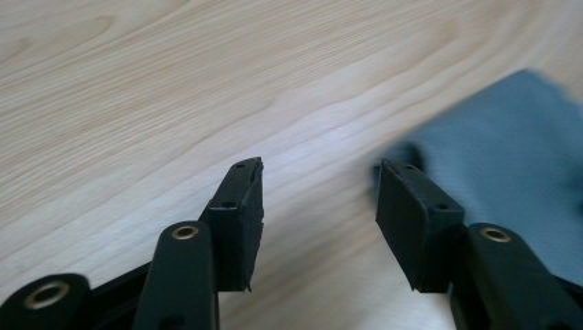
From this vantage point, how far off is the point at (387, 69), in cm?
16.8 centimeters
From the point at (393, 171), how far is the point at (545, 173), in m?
0.102 meters
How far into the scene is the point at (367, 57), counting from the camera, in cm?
17.1 centimeters
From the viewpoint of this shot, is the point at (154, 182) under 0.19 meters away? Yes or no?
yes
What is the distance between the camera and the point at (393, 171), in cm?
8.9 centimeters
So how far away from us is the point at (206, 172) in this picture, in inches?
5.2 inches
